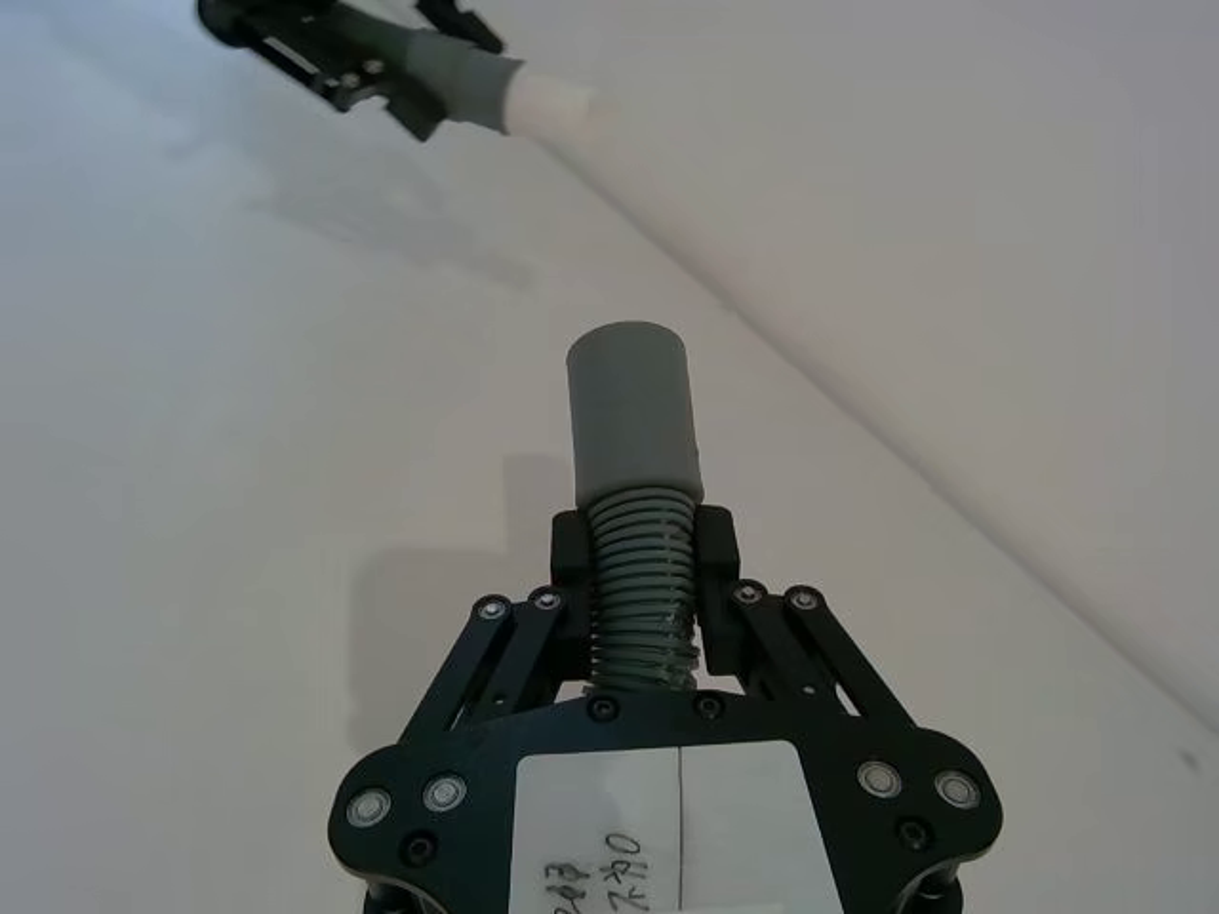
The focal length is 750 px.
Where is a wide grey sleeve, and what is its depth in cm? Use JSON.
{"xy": [633, 408], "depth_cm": 17.2}
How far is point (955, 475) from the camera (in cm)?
45.5
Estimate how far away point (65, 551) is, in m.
0.27
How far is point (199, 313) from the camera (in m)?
0.35
